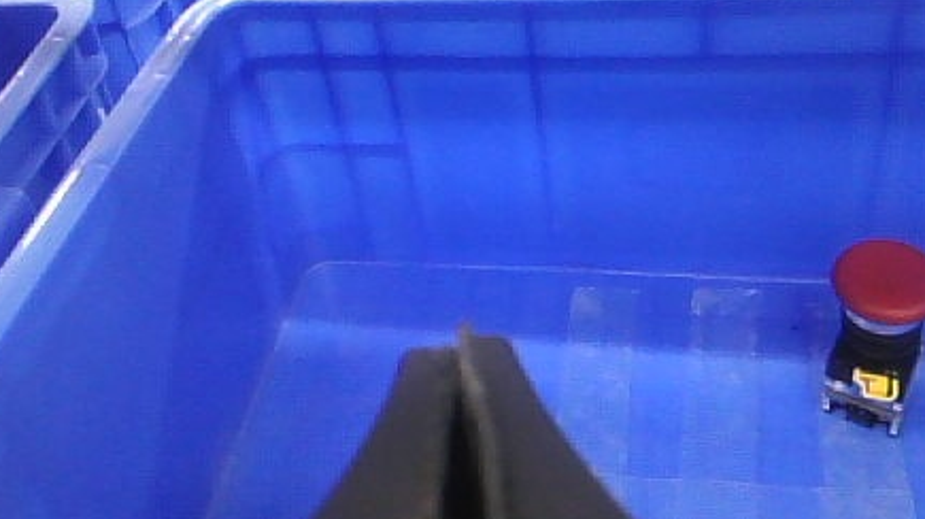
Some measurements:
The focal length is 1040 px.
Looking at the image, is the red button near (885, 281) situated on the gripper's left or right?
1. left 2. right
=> 2
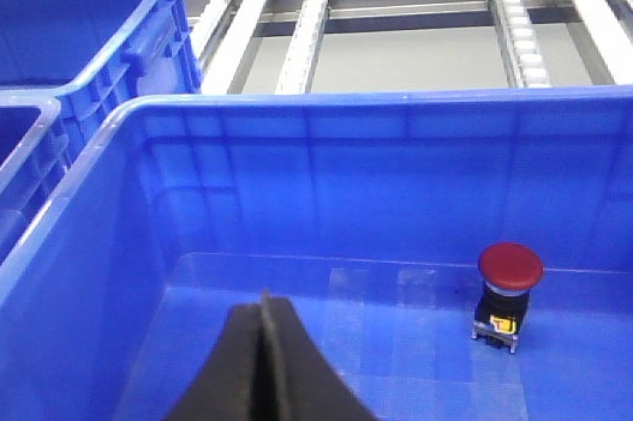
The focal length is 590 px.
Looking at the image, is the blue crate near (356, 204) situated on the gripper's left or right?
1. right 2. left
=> 1
